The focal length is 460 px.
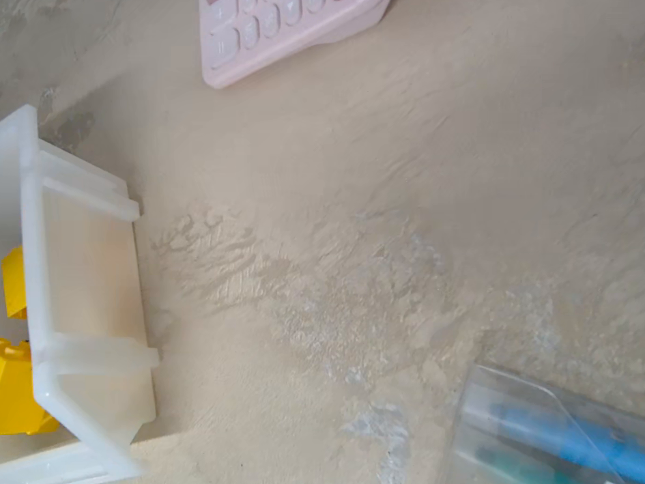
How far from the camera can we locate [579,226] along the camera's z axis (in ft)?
0.652

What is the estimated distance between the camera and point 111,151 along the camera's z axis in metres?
0.318

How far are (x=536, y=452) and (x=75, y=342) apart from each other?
201 mm

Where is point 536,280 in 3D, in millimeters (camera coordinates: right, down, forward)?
(89, 16, 200)

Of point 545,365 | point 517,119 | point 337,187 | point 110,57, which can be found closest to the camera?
point 545,365

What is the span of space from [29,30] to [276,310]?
0.334 m

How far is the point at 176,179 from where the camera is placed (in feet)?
0.950

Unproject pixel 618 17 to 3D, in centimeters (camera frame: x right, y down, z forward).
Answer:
(12.5, -8.9, 21.1)

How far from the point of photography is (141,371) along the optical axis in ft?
0.828

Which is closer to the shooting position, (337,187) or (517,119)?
(517,119)

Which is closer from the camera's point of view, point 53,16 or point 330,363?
point 330,363

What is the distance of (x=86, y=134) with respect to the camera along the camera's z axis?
33.2 cm

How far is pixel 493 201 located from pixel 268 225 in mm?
115

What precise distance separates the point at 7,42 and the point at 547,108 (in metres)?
0.431

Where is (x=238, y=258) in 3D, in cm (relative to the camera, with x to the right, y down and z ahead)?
(-4.8, 0.9, 25.9)

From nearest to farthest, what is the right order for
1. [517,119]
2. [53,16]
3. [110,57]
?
[517,119] → [110,57] → [53,16]

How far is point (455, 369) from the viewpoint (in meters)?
0.204

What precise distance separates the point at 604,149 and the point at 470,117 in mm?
56

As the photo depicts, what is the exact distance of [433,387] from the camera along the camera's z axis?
0.206 m

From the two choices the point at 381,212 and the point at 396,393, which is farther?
the point at 381,212

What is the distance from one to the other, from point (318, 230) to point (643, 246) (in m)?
0.139

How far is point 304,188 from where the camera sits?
0.829ft

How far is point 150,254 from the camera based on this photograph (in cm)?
28.5
